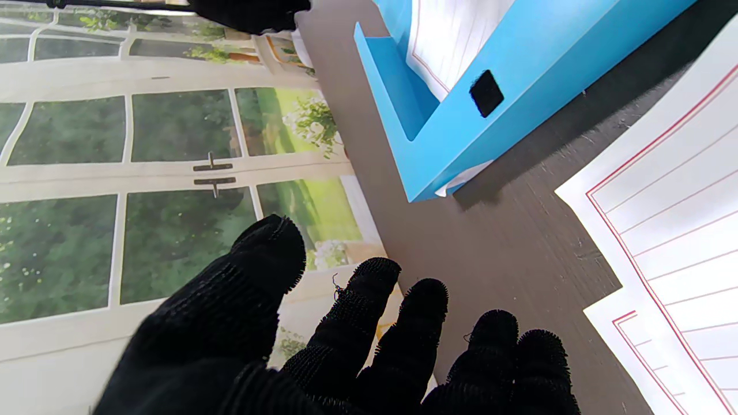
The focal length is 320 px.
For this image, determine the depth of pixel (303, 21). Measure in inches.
31.8 inches or so.
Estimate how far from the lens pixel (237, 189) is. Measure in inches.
About 22.3 inches.
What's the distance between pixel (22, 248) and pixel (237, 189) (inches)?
Roughly 11.5 inches in a straight line.
